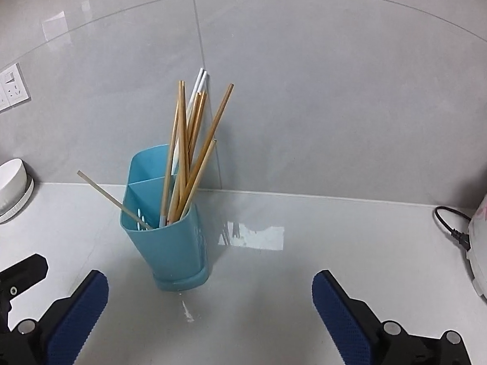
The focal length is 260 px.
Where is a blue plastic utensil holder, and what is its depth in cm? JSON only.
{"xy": [175, 254], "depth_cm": 27.2}
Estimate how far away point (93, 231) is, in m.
0.426
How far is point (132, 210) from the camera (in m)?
0.300
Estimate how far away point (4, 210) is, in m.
0.466
